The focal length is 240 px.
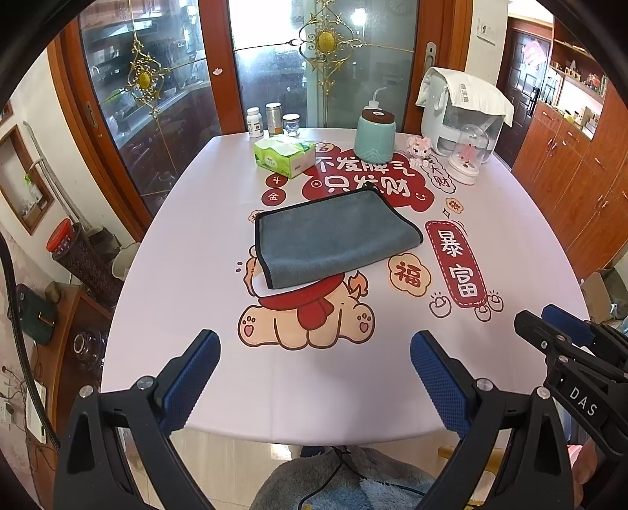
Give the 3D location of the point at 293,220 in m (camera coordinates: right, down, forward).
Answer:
(-0.039, -0.089, 0.471)

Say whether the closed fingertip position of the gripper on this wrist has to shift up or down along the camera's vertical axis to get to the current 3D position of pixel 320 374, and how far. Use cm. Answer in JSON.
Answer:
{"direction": "down", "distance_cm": 11.7}

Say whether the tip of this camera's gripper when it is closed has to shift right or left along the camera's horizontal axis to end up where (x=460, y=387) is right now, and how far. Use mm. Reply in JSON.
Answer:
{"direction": "right", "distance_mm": 53}

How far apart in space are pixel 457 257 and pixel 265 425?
1.488ft

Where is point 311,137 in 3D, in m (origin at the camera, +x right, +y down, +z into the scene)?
(-0.005, -0.425, 0.717)

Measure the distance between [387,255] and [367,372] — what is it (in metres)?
0.205

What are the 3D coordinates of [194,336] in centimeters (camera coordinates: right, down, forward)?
(-19.0, 11.4, 34.5)

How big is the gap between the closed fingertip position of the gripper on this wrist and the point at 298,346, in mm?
224

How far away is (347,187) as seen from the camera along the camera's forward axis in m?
0.547

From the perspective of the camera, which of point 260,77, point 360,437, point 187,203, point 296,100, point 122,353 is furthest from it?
point 296,100

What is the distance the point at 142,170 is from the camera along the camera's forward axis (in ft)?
3.039

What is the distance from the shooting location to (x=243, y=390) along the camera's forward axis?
30.0 cm

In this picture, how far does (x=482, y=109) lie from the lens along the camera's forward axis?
465 mm

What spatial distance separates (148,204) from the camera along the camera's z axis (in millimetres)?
1110

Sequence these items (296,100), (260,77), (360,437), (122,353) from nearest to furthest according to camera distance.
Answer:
(360,437) → (122,353) → (260,77) → (296,100)

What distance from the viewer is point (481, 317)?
0.349m

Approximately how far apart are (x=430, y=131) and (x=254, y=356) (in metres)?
0.802

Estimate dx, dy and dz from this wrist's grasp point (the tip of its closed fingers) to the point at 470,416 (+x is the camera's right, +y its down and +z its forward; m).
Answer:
(0.053, 0.016, -0.075)

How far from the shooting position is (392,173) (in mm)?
589

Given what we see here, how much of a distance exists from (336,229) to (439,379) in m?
0.392

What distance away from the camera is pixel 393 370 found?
0.312 metres

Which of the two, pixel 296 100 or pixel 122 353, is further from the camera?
pixel 296 100

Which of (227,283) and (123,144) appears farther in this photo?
(123,144)

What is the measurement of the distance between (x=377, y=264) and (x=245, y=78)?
75.7cm

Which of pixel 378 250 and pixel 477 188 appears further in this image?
pixel 477 188

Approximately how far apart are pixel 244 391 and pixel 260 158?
0.542m

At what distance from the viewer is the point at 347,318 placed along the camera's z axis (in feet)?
1.188
